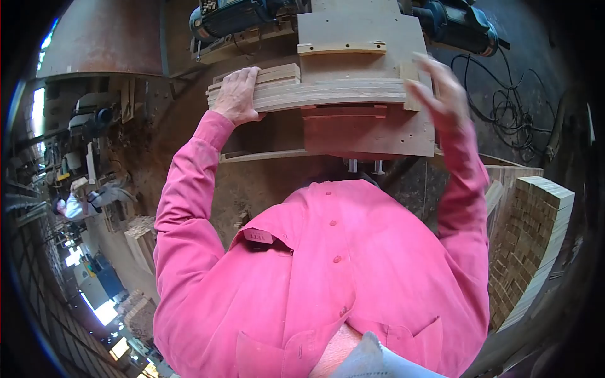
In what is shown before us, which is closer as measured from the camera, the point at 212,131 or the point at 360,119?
the point at 212,131

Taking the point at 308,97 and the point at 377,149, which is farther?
the point at 377,149

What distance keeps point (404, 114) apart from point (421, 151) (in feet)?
0.345

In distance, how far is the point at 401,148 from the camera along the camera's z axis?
42.6 centimetres

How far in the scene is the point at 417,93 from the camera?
0.246 meters

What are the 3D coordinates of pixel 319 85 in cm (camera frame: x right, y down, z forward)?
(3.4, -22.8, 37.8)

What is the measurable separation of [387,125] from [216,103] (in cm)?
40.6

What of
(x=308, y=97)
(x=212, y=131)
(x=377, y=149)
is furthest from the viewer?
(x=377, y=149)

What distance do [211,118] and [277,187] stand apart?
4.186 ft

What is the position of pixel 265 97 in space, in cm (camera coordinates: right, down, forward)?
(-9.0, -22.0, 41.9)

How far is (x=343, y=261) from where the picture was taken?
0.806 ft

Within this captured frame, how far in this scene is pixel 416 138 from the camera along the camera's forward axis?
0.412 meters

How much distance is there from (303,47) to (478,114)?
5.477 feet

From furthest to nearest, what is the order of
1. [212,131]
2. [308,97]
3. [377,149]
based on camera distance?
[377,149] > [308,97] > [212,131]

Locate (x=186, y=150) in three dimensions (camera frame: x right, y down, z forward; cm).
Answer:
(-23.8, -8.2, 33.6)

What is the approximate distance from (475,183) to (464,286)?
7.67 inches

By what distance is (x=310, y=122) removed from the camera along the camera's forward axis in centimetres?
45.6

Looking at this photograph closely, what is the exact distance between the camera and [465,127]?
0.780 feet

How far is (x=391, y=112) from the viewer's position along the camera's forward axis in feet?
1.302

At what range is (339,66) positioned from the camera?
1.315 feet

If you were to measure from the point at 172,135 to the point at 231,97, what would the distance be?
2.029 meters

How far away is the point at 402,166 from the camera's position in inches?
52.61
